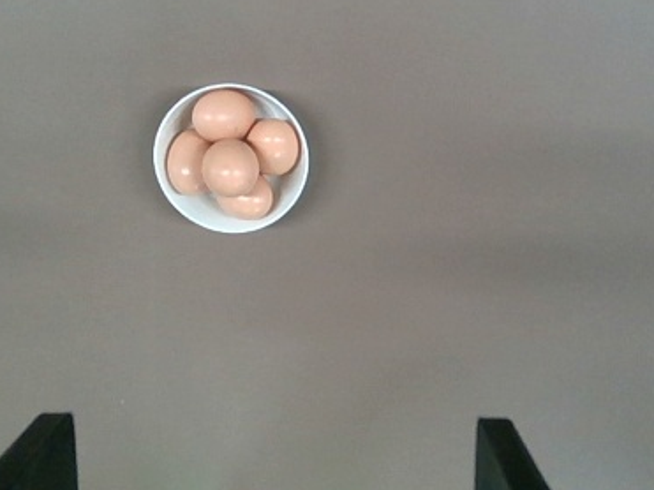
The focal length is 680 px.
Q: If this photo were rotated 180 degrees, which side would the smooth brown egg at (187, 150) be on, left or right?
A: right
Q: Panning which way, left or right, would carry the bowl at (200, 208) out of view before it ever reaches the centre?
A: right
